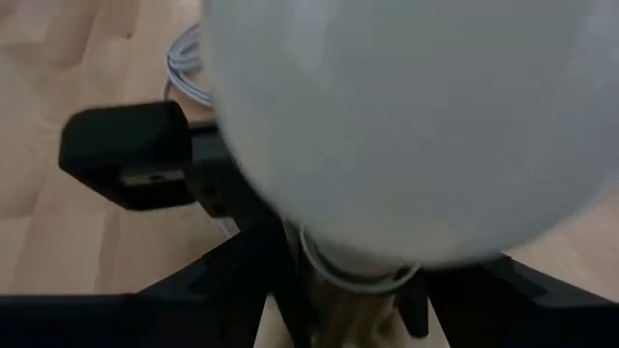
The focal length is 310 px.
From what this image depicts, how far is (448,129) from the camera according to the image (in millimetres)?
37

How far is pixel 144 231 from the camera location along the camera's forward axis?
184 millimetres

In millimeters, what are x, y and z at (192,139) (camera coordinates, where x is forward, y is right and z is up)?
(119, -45, 13)

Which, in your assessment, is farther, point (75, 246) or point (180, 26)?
point (180, 26)

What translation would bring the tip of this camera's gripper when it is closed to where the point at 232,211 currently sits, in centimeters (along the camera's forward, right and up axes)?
(1.4, -4.1, 0.4)

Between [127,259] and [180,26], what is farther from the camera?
[180,26]

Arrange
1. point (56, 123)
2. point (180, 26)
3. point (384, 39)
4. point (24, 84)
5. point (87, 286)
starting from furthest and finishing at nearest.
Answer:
point (180, 26) > point (24, 84) > point (56, 123) > point (87, 286) > point (384, 39)

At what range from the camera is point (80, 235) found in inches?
7.17

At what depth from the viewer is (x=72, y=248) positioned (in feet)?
0.581

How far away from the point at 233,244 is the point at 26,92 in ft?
0.973

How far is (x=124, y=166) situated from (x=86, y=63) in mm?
253

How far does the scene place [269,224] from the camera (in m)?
0.105

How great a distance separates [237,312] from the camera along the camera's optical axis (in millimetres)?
76

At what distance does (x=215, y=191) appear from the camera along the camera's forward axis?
0.120 meters

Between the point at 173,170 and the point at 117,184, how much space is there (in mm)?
23

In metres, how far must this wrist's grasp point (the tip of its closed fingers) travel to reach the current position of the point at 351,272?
0.021

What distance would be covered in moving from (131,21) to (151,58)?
3.31 inches

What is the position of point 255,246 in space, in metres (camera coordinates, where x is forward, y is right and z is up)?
(0.087, -0.015, -0.020)

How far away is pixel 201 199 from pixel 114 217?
0.103 meters

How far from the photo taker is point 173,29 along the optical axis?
0.329 m

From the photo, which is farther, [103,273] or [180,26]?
[180,26]

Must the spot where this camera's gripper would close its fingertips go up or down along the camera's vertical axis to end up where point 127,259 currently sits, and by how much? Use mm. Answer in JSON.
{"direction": "down", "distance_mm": 28}

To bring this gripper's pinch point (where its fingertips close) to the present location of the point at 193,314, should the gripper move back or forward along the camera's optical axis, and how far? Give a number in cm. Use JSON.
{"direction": "back", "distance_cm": 5.3}

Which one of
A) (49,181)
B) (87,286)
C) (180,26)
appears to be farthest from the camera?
(180,26)

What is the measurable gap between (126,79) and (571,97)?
31.7 centimetres

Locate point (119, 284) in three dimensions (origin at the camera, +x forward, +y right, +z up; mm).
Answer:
(165, -102, -58)

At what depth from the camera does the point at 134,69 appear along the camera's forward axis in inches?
11.21
